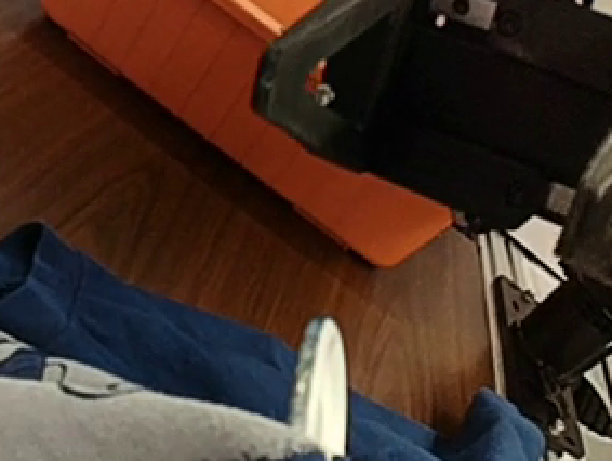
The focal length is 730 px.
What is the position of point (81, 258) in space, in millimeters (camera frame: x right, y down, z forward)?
(-92, 13, 291)

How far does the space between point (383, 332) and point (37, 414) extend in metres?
0.37

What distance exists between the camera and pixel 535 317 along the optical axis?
1.819ft

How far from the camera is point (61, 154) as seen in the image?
0.38 m

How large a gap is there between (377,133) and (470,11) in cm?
4.6

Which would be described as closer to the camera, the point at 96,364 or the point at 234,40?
the point at 96,364

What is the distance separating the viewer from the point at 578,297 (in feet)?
1.72

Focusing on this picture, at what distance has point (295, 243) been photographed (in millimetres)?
475

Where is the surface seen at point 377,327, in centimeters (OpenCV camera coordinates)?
(4.5, 6.2, 45.9)

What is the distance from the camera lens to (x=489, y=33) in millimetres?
198

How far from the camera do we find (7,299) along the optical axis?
0.25 m

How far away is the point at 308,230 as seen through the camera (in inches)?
19.59

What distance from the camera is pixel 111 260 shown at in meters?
0.34

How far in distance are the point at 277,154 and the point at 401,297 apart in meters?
0.13

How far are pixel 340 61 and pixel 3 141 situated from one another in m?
0.23

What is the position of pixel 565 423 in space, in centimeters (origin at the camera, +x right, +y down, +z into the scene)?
(18.8, 14.3, 49.8)

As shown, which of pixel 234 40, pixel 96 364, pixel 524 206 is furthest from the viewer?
pixel 234 40

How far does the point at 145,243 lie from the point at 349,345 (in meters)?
0.13

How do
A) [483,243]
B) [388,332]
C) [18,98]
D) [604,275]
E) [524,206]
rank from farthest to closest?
[483,243] > [388,332] > [18,98] > [524,206] > [604,275]

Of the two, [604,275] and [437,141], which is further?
[437,141]

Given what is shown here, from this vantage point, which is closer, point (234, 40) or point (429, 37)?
point (429, 37)

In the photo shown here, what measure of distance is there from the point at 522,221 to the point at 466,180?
0.02m

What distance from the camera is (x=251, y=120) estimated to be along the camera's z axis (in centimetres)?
46.0
